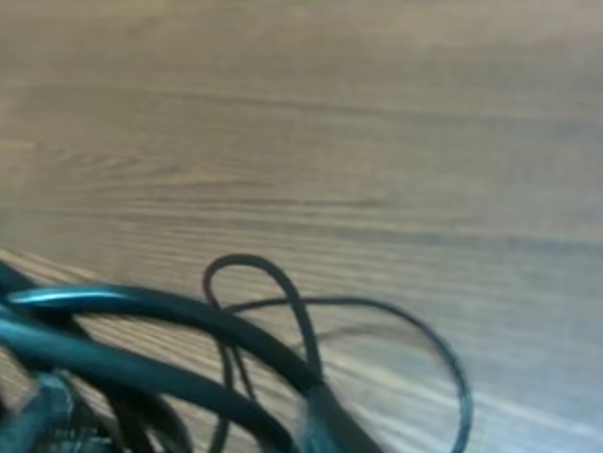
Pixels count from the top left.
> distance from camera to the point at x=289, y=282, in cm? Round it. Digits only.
46
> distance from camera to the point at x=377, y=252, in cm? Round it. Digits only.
46
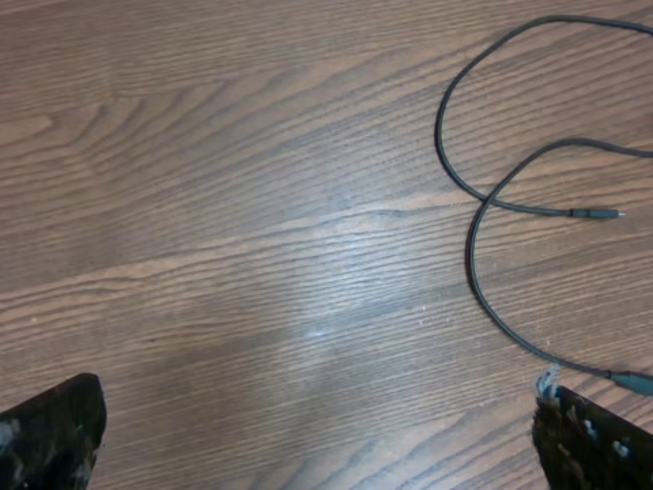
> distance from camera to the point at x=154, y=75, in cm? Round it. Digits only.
34
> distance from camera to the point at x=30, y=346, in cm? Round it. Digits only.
30
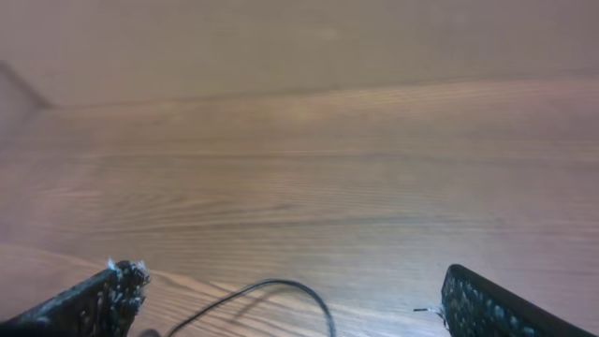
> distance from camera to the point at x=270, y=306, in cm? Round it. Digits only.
35
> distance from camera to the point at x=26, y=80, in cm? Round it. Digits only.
79
